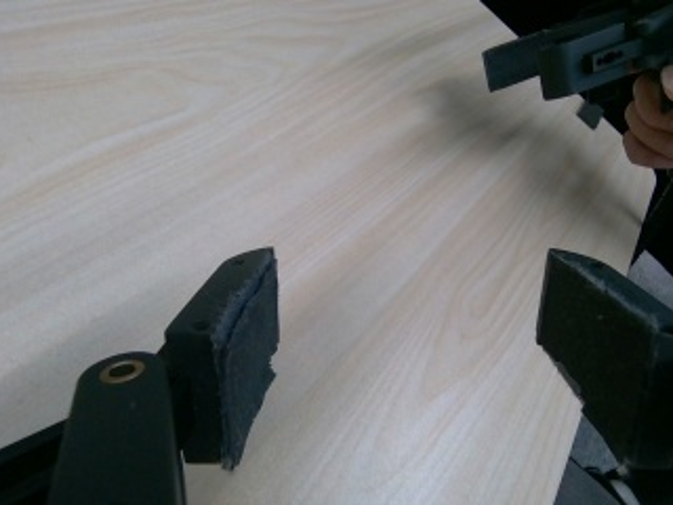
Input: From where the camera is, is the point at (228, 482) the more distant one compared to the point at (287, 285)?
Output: no
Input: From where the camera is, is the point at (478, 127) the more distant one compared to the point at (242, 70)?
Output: yes
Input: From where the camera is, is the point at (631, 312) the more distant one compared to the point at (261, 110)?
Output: no
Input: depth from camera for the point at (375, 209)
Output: 22.5 cm
